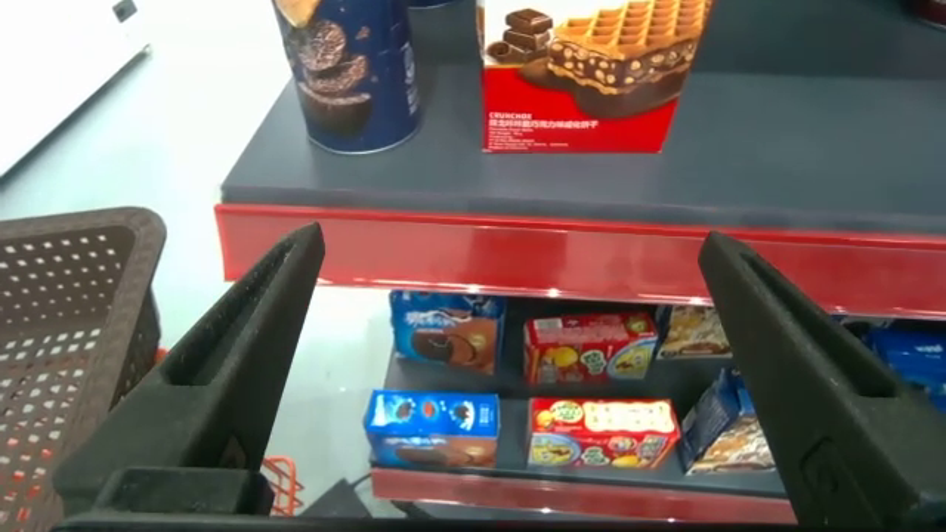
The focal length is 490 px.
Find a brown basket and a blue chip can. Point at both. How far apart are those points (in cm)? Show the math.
Brown basket: at (61, 340), depth ≈ 34.2 cm
Blue chip can: at (355, 74), depth ≈ 22.9 cm
Difference across the image ≈ 27.8 cm
Depth difference = 34.2 − 22.9 = 11.3 cm
Distance = √(difference across the image² + depth difference²) = √(27.8² + 11.3²) = 30.0 cm
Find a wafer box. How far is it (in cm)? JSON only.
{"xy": [583, 74], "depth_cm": 22.5}
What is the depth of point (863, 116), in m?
0.281
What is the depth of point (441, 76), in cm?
31.2
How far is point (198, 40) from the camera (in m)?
2.427
